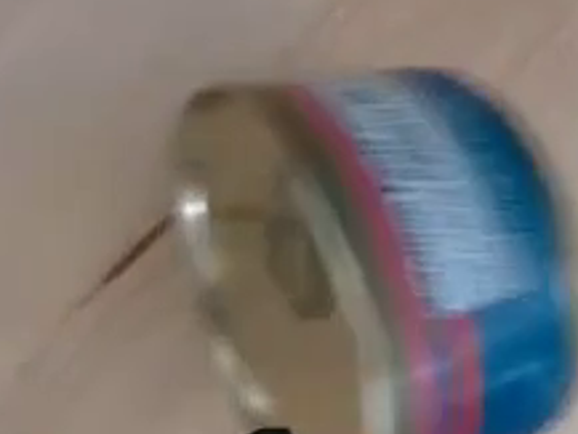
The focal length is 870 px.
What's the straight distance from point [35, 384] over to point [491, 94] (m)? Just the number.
0.125

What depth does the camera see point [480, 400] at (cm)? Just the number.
12.8

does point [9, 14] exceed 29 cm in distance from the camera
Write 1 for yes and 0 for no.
0

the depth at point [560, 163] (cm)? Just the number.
22.2

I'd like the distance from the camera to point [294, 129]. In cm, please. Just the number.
13.0

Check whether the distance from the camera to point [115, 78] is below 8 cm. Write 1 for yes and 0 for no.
0

